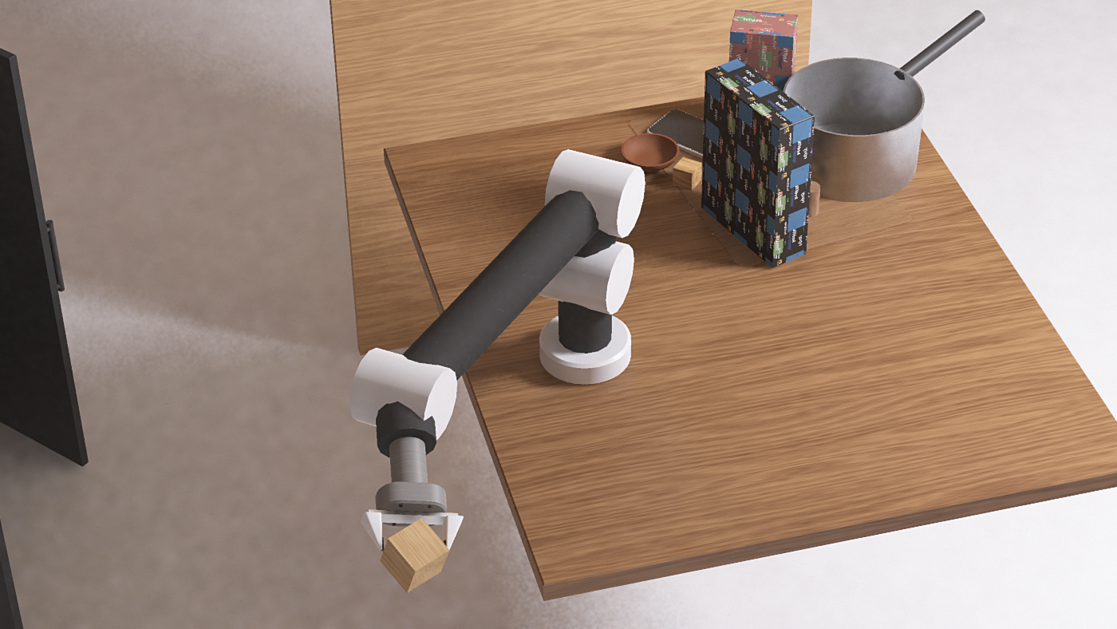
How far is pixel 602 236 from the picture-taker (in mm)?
3133

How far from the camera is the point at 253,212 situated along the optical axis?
4644 mm

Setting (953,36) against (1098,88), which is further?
(1098,88)

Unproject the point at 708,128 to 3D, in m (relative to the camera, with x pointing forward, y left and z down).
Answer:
(3.424, -0.207, -0.255)

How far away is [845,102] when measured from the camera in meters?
3.651

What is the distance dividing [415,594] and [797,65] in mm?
1100

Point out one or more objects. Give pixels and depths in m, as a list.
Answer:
- bowl (650, 152): 3.622 m
- block (687, 173): 3.539 m

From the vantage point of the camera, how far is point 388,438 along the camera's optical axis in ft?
9.631

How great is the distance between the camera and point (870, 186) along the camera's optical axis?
11.522 ft

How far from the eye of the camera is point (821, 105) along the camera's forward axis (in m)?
3.647

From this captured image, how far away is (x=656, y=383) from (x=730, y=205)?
0.344m

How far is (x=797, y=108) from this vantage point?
330.4cm

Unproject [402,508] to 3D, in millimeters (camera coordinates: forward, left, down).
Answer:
(2881, 180, 225)

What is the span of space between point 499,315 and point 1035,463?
0.693 m

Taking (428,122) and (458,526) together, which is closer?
(458,526)

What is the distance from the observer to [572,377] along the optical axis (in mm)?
3219

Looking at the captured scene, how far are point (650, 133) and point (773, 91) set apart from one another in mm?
331

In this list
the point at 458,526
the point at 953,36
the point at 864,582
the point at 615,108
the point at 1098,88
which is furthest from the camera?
the point at 1098,88
